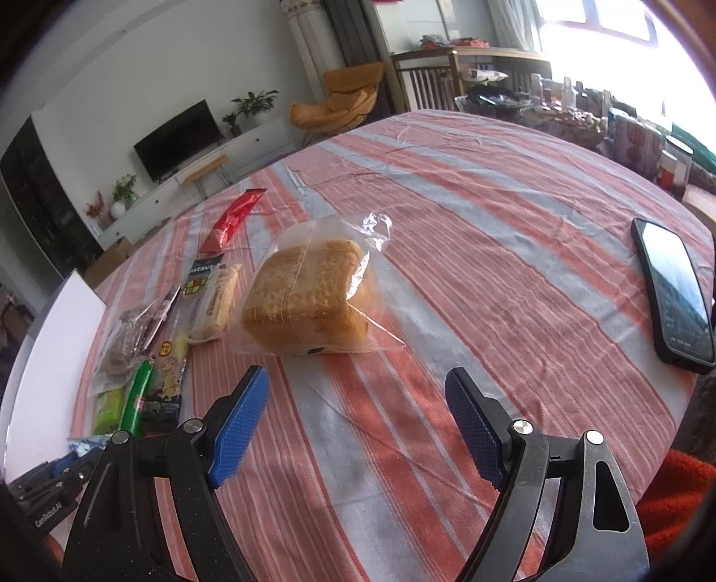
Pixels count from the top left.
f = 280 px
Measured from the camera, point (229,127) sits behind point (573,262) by 199.2 centimeters.
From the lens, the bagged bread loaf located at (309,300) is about 14.7 centimeters away.
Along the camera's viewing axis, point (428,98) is 167.5 centimeters out.
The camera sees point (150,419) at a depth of 16.0 centimeters.
